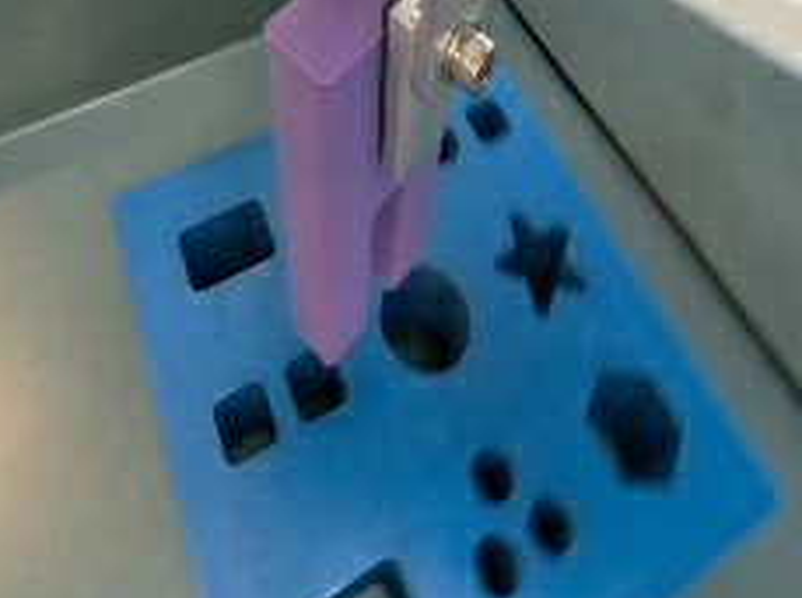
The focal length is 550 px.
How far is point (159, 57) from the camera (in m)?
0.38
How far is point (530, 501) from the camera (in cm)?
22.2
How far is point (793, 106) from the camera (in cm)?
29.9
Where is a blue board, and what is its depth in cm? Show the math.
Position in the image: (516, 449)
Edge pixels: (170, 467), (675, 335)
Apparent size = sqrt((675 - 170)**2 + (467 - 335)**2) = 522 px
True size ~ 23.3 cm
Depth = focal length * true size / apparent size = 550 * 23.3 / 522 = 24.5 cm
